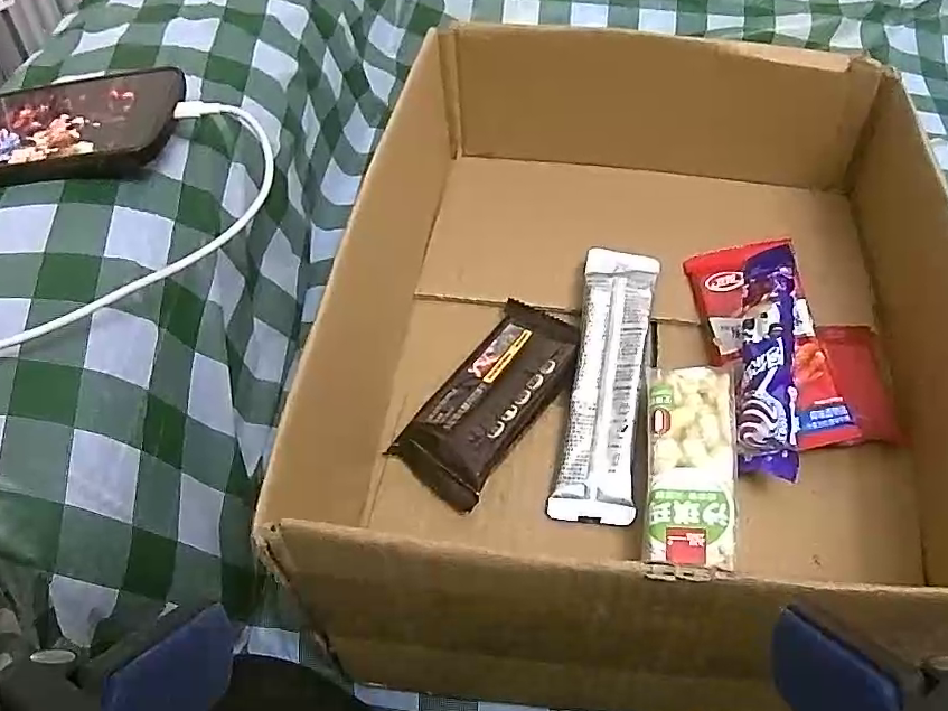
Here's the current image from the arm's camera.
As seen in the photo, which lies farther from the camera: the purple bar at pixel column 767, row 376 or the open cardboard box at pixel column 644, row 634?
Looks like the purple bar.
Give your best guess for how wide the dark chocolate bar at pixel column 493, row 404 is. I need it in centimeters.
Maybe 4.6 centimeters.
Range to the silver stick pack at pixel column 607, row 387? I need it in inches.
Roughly 15.7 inches.
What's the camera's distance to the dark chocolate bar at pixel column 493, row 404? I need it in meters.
Looks like 0.394 meters.
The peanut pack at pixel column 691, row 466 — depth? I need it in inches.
Its depth is about 14.0 inches.
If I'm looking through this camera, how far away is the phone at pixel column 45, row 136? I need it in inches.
13.6 inches from the camera.
